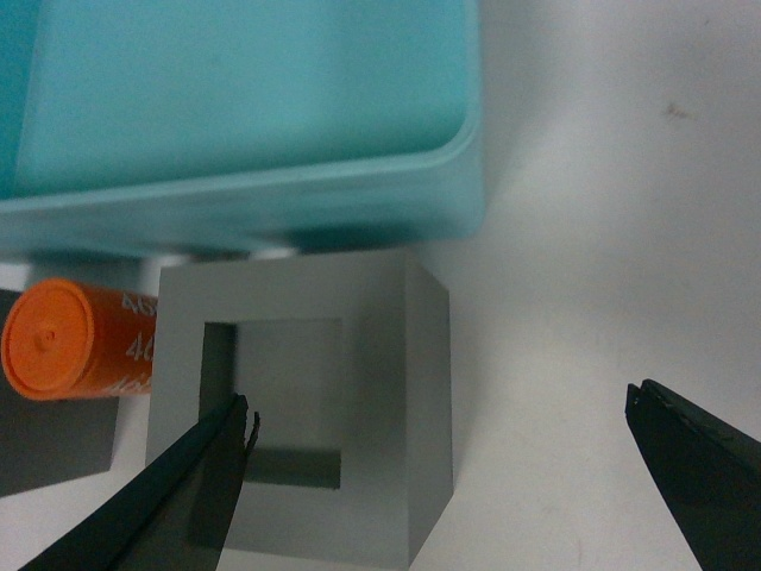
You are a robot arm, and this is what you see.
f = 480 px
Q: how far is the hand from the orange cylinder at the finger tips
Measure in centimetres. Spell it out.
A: fourteen centimetres
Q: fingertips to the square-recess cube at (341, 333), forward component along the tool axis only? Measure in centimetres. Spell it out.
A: four centimetres
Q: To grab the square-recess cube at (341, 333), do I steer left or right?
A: left
